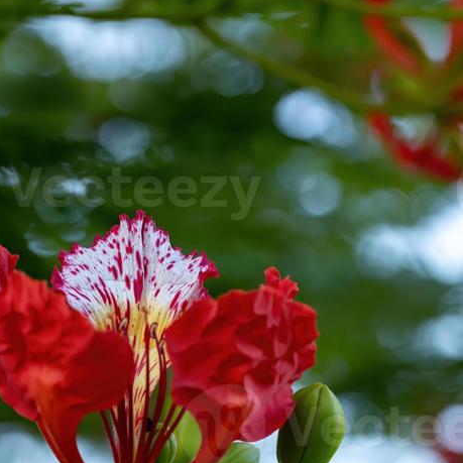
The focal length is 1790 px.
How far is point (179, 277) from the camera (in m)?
0.468
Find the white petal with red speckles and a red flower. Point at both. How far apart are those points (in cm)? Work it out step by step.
White petal with red speckles: at (133, 288), depth ~ 46.9 cm
Red flower: at (128, 375), depth ~ 43.1 cm
Gap in the image plane ~ 2.4 cm
Depth gap = 46.9 - 43.1 = 3.8 cm
Distance = sqrt(gap in the image plane**2 + depth gap**2) = sqrt(2.4**2 + 3.8**2) = 4.5 cm
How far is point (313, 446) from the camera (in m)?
0.462
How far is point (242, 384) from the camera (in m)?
0.435
